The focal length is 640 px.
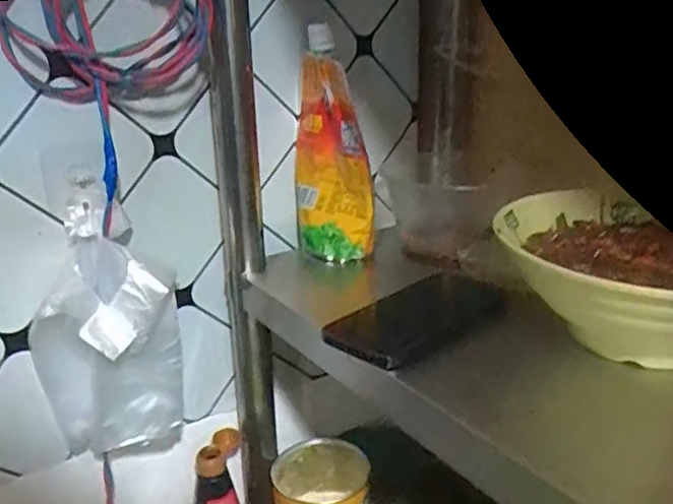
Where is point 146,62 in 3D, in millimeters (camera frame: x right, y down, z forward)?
(-155, -155, 528)

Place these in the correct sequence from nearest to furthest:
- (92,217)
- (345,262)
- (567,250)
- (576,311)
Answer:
(576,311), (567,250), (92,217), (345,262)

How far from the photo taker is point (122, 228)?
0.561m

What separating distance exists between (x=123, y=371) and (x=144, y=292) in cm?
7.4

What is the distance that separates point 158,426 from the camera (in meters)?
0.596

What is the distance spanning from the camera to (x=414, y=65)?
72.8cm

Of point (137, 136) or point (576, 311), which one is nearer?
point (576, 311)

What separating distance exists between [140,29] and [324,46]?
178 millimetres

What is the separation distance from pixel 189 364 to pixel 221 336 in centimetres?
4.3

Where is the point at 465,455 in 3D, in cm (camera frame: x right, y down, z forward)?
(13.5, 21.3, 67.4)

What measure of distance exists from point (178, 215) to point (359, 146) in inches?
7.18

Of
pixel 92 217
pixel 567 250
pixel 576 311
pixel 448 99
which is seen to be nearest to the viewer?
pixel 576 311

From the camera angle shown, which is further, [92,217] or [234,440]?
[234,440]

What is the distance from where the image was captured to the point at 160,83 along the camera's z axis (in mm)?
552

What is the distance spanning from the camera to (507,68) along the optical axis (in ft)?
2.106

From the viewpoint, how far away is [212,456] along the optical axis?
2.090 feet

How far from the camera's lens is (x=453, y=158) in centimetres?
70.0

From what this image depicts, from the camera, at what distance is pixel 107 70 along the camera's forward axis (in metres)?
0.504

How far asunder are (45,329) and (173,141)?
19.8cm

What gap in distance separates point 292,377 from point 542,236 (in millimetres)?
343

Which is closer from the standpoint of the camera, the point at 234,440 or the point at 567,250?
the point at 567,250

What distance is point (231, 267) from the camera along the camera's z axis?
63.8 cm

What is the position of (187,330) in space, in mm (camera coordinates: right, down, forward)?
(-151, 80, 654)
